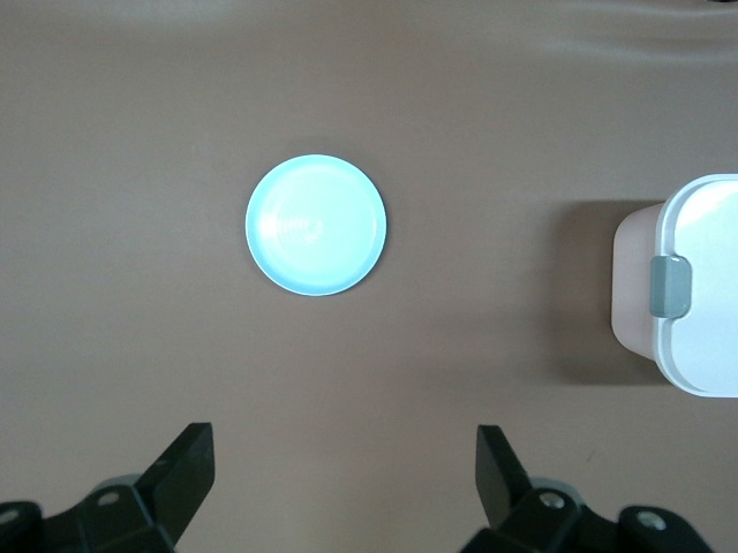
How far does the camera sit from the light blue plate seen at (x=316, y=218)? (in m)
About 0.598 meters.
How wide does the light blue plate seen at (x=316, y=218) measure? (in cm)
roughly 18.5 centimeters
